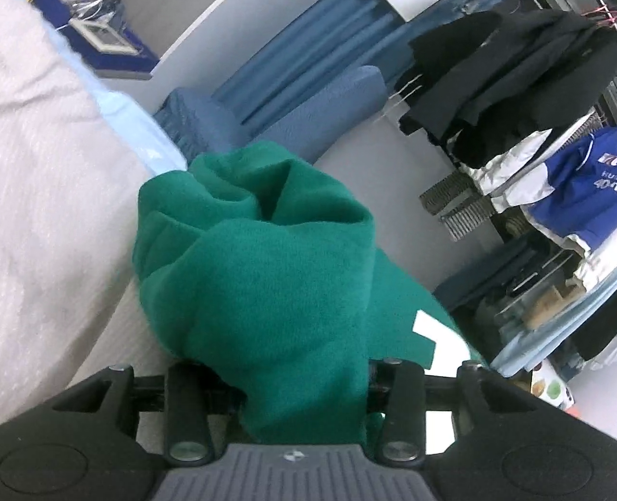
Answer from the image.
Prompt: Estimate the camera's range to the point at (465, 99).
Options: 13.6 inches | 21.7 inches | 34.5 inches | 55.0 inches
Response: 34.5 inches

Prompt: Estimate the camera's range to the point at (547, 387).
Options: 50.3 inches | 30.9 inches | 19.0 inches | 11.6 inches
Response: 50.3 inches

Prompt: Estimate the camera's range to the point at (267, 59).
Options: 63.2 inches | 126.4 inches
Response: 63.2 inches

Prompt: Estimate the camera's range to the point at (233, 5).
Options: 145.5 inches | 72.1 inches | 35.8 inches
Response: 35.8 inches

